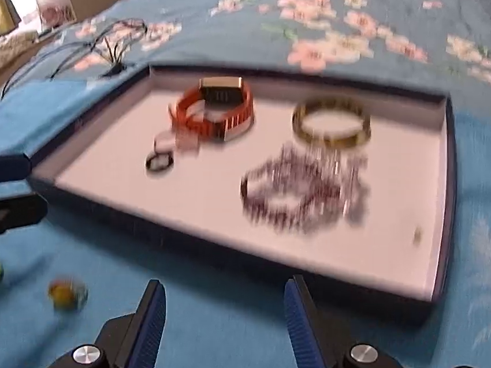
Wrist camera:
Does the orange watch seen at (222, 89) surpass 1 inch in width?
yep

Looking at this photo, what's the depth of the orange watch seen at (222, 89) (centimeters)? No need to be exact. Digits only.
30

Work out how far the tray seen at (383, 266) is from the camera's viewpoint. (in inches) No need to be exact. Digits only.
7

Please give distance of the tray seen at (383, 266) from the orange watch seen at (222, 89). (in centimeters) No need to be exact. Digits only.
20

